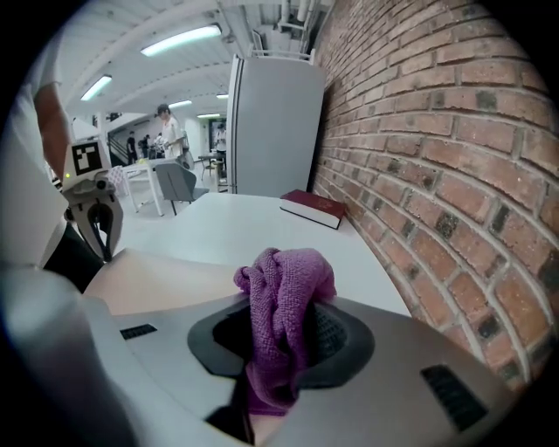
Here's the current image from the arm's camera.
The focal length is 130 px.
Pixel <275, 227> appears at a camera distance of 38.3 cm.
The distance between the lens and pixel <198, 139> is 372.5 cm.
The 3D distance between pixel <319, 233> and the cloth near <285, 280> comes to 32.0 cm.
Looking through the camera, the cloth near <285, 280> is about 8.1 cm away.
From where the picture was taken, pixel <296, 262> is about 9.3 cm away.
The range from the camera to pixel <192, 178> is 111.1 cm.
Pixel <203, 132> lies at roughly 373.0 cm from the camera.
